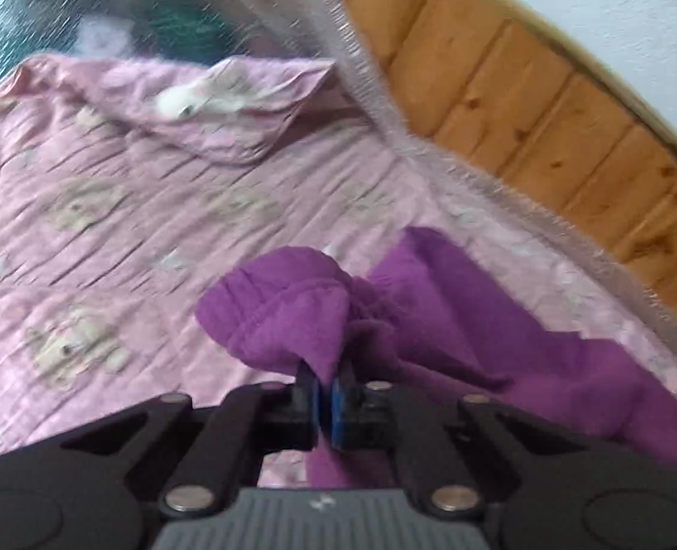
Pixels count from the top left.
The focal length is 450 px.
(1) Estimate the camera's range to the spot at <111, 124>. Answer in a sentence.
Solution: The spot at <111, 124> sits 35.5 centimeters from the camera.
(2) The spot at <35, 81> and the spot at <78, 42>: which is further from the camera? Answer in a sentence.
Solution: Of the spot at <35, 81> and the spot at <78, 42>, the one sitting further away is the spot at <78, 42>.
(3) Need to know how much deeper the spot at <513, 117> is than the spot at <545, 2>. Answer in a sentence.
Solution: Subtracting the depth of the spot at <545, 2> from that of the spot at <513, 117> gives 9.0 centimeters.
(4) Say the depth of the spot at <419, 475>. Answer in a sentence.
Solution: The distance from the camera to the spot at <419, 475> comes out to 6.5 centimeters.
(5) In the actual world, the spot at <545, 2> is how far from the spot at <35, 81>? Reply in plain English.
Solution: Straight-line distance, the spot at <545, 2> to the spot at <35, 81>: 53.1 centimeters.
